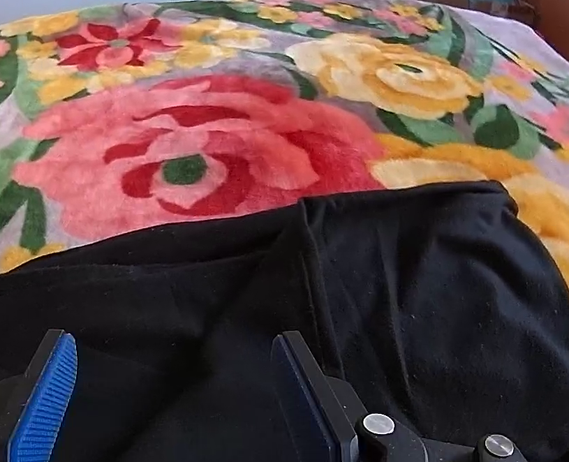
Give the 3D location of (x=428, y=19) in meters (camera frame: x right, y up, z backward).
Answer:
(0.322, 0.427, -0.796)

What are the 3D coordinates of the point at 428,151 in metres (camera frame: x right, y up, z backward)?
(0.156, 0.082, -0.440)

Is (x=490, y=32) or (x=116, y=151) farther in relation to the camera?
(x=490, y=32)

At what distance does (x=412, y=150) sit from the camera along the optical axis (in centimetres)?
43.9

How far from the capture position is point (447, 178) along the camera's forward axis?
0.407m

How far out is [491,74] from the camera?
2.063 ft

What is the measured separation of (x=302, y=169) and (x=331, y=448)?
0.337 metres

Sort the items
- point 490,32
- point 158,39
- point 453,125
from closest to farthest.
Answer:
point 453,125
point 158,39
point 490,32

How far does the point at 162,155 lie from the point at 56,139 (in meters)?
0.134

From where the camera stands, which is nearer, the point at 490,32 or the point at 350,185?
the point at 350,185

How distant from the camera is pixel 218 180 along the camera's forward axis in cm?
38.0

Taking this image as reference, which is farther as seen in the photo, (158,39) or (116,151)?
(158,39)

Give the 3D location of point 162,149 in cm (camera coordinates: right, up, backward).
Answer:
(-11.8, 8.1, -41.2)

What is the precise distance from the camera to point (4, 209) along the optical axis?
33.7 centimetres

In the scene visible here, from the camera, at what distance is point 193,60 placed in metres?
0.574

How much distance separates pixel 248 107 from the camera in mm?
479

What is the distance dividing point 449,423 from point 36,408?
21.4 centimetres

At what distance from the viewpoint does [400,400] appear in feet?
0.721

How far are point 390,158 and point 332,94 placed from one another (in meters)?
0.139

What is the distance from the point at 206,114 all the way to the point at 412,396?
0.362m

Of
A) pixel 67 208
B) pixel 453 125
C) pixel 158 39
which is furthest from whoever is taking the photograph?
pixel 158 39

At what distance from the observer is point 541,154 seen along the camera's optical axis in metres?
0.463

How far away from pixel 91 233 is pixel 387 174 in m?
0.270
